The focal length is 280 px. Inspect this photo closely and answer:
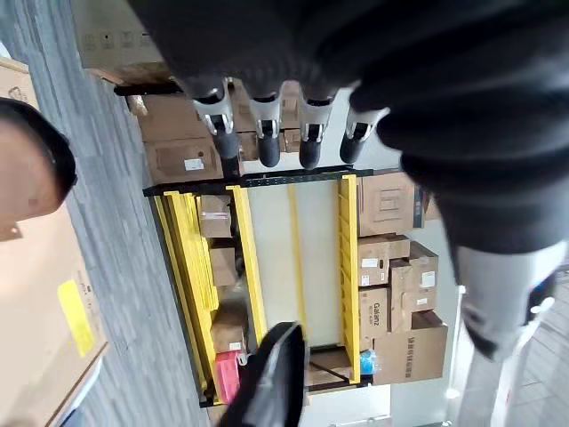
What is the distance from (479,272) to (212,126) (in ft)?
0.53

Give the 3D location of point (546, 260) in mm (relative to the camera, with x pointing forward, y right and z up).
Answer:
(126, 116, -15)

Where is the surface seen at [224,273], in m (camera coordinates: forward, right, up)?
(1.682, -0.406, -0.275)

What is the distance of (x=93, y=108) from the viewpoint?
115.3cm

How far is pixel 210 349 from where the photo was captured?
183.6cm

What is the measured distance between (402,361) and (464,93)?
2444 millimetres

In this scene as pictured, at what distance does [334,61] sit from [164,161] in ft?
5.37

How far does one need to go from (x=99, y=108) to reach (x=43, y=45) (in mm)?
297

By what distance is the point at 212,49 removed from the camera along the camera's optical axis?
0.07m

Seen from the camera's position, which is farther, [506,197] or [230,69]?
[506,197]

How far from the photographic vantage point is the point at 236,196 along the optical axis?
152.9cm

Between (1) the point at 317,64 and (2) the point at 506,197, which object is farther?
(2) the point at 506,197

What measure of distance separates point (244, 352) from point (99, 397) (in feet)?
3.42

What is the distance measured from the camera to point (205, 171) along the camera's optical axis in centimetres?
154.8

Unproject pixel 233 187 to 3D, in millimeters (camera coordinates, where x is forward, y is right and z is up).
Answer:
(1500, -314, 222)

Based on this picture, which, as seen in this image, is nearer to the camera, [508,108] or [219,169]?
[508,108]

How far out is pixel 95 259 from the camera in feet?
3.46

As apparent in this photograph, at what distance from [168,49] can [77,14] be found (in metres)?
1.40

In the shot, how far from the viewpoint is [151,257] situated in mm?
1508

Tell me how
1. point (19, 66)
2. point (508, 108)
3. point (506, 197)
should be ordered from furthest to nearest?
point (19, 66) > point (506, 197) > point (508, 108)

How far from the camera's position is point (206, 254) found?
1.65m

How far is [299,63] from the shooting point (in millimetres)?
67

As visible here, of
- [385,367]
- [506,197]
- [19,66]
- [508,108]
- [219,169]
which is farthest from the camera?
[385,367]
